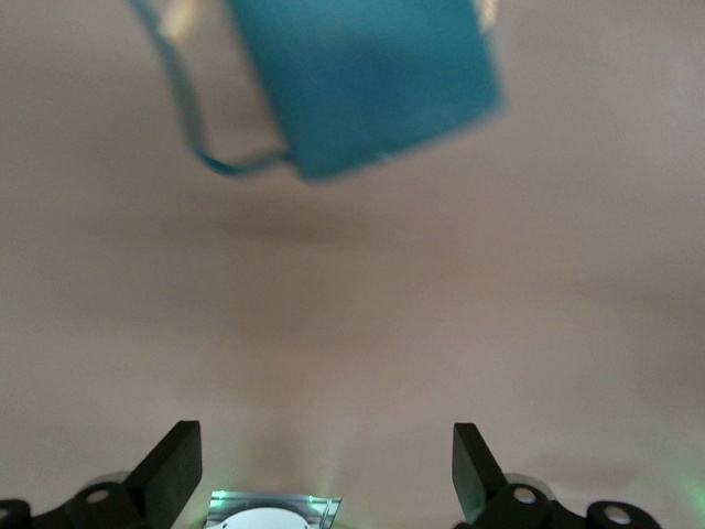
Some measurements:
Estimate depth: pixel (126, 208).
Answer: Approx. 15.9 inches.
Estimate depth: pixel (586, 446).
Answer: Approx. 26.4 inches.
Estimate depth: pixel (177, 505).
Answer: Approx. 5.2 inches.
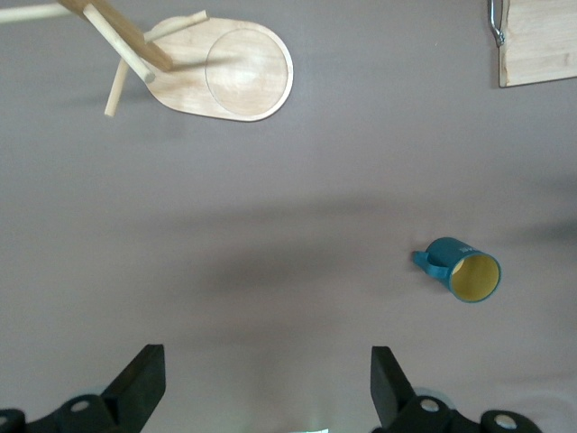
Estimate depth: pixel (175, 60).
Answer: Approx. 19.6 inches.
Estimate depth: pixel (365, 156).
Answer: Approx. 21.9 inches.
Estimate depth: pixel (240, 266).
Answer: Approx. 23.0 inches.
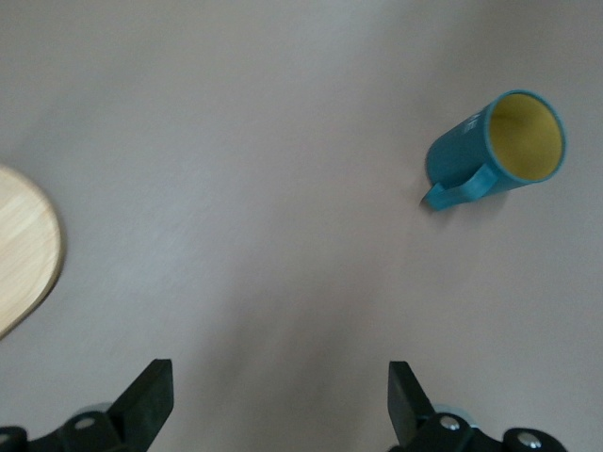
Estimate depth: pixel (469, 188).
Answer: Approx. 11.8 inches.
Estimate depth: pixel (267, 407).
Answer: Approx. 12.4 inches.
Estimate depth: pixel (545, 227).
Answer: Approx. 16.1 inches.
